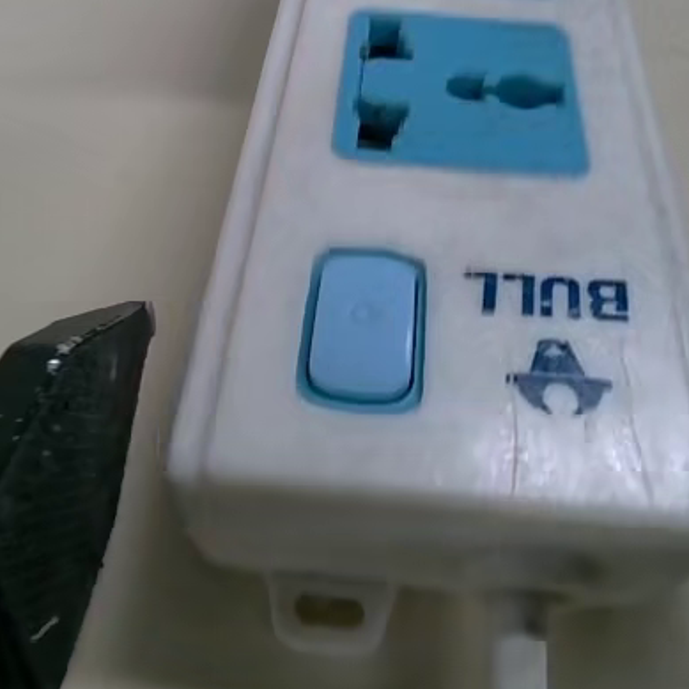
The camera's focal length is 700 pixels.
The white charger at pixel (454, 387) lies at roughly 7.2 centimeters from the camera.
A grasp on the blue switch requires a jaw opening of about 1.2 centimeters.
